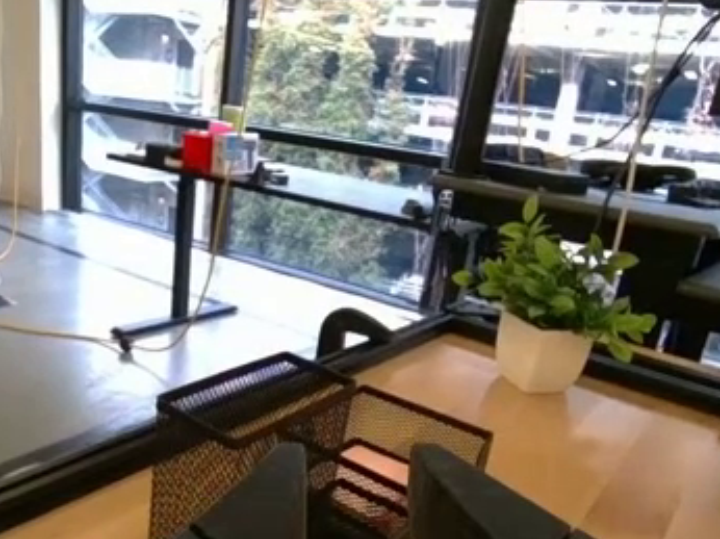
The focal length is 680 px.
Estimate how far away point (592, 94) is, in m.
2.864
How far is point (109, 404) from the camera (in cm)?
236.1
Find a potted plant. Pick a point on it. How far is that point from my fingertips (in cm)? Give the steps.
Where the fingertips would meet: at (353, 480), depth ~ 11.0 cm
Potted plant: at (550, 304), depth ~ 60.6 cm
Ahead = object depth - fingertip depth = 60.6 - 11.0 = 49.6 cm
Right of the fingertips ~ 22.4 cm
Down from the fingertips ~ -7.1 cm
Distance = sqrt(ahead**2 + right**2 + down**2) = sqrt(49.6**2 + 22.4**2 + (-7.1)**2) = 54.9 cm
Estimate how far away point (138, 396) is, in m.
2.458
